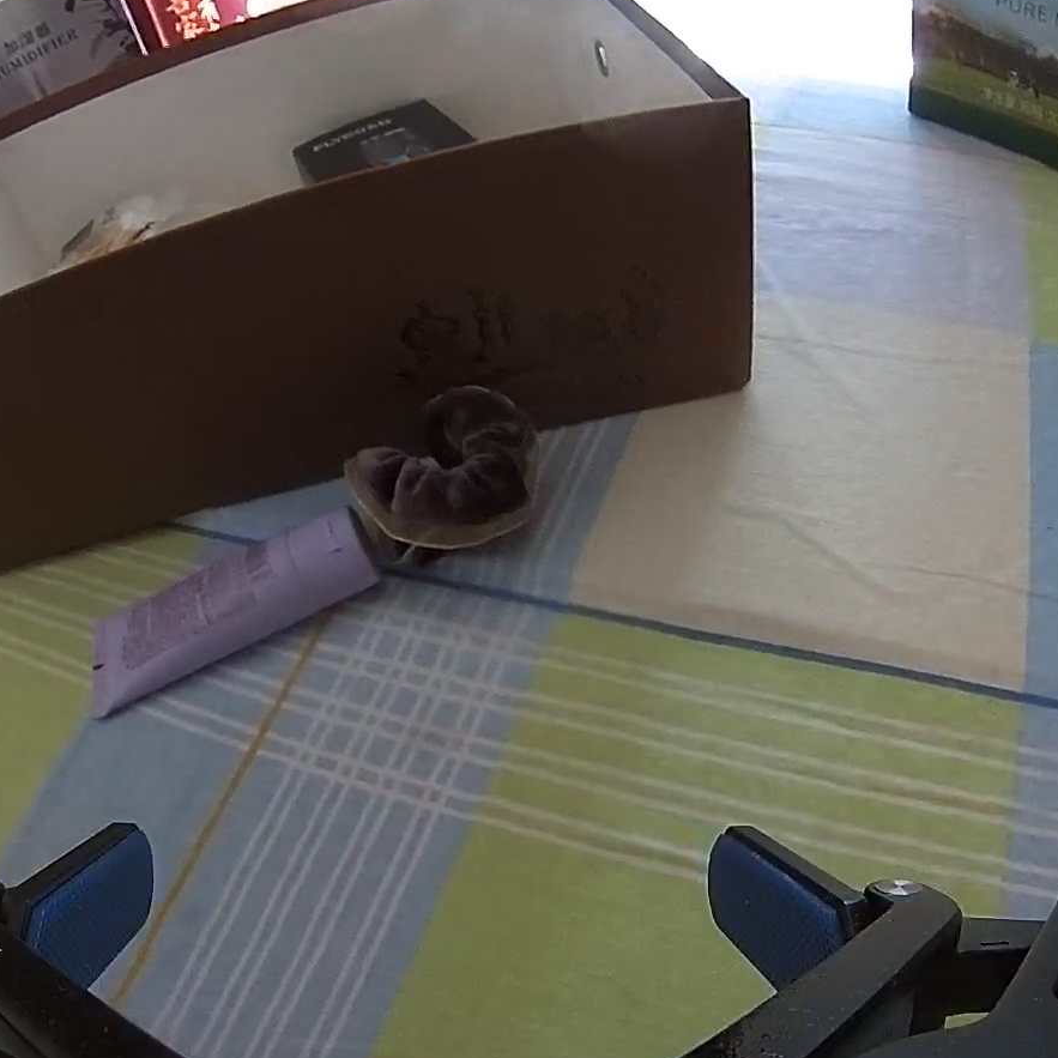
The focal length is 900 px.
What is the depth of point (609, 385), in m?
0.307
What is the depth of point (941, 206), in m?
0.356
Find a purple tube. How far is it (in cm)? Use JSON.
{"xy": [277, 582], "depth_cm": 28.5}
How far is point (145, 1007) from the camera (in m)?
0.230
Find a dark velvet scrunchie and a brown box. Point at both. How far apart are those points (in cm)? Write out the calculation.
Dark velvet scrunchie: at (470, 490), depth: about 26.8 cm
Brown box: at (569, 263), depth: about 26.3 cm
Difference across the image: about 7.9 cm
Depth difference = 26.8 - 26.3 = 0.5 cm
Distance = sqrt(difference across the image^2 + depth difference^2) = sqrt(7.9^2 + 0.5^2) = 7.9 cm
